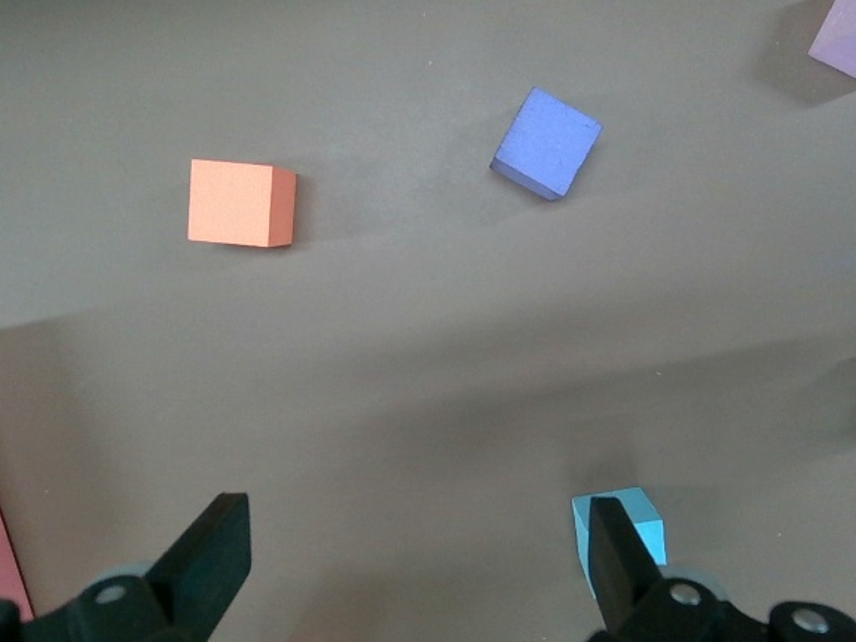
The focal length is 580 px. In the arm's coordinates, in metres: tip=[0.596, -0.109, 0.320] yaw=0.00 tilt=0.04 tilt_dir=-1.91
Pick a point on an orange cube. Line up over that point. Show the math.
Orange cube: at (240, 202)
Spot straight below the gripper: (451, 316)
Gap right in the picture ~ -0.151 m
Gap up in the picture ~ 0.096 m
Picture right, in the arm's axes = (cos(yaw), sin(yaw)) = (cos(0.00), sin(0.00)) = (1.000, 0.000)
Picture up, in the arm's axes = (-sin(yaw), cos(yaw)) = (0.000, 1.000)
Move = gap right * picture right + gap up * picture up = -0.151 * (1.000, 0.000) + 0.096 * (0.000, 1.000) = (-0.151, 0.096) m
New position = tip + move = (0.596, -0.109) + (-0.151, 0.096) = (0.445, -0.013) m
Distance to move = sqrt((-0.151)**2 + 0.096**2) = 0.179 m
Already lined up (within 0.02 m)? 0.179 >= 0.02, so no
